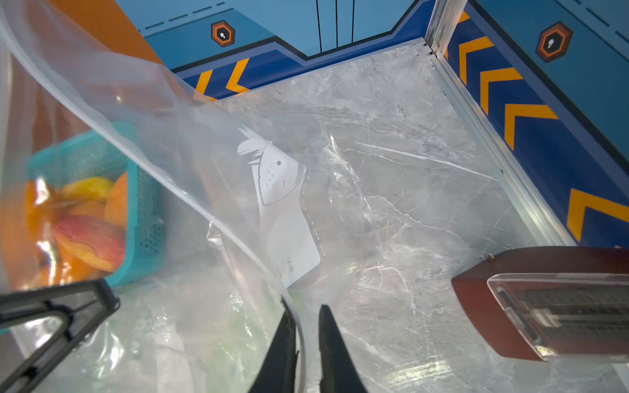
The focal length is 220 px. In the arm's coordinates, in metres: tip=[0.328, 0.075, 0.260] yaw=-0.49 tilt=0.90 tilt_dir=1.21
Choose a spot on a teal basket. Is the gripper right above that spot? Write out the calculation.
Teal basket: at (147, 218)
Where the gripper would land: (335, 305)
Error right in the image ~ -0.270 m
Error up in the image ~ 0.107 m
Image right, in the arm's axes = (cos(yaw), sin(yaw)) = (cos(-0.49), sin(-0.49)) = (0.882, -0.471)
Image up, in the arm's axes = (-sin(yaw), cos(yaw)) = (0.471, 0.882)
Move = error right * image right + error up * image up = -0.270 * (0.882, -0.471) + 0.107 * (0.471, 0.882) = (-0.188, 0.222) m
Target = tip + move = (0.328, 0.075) + (-0.188, 0.222) = (0.140, 0.297) m
Length of the move = sqrt((-0.188)**2 + 0.222**2) = 0.291 m
Lined up (within 0.02 m)? 0.291 >= 0.02, so no
